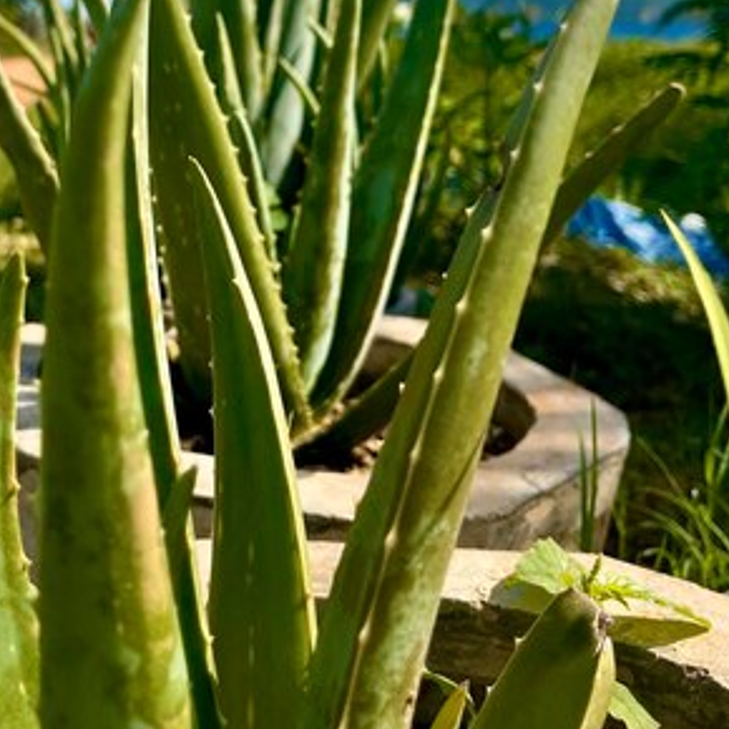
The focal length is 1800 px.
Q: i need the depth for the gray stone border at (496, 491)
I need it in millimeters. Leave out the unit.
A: 1186
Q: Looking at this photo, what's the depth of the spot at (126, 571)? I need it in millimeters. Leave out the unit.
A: 665
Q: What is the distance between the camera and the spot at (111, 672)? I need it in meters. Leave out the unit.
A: 0.669
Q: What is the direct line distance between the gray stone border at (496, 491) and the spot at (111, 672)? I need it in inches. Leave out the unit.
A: 22.2
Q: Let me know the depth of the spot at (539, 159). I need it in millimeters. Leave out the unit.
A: 701
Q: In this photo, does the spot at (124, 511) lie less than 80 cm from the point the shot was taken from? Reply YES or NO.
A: YES
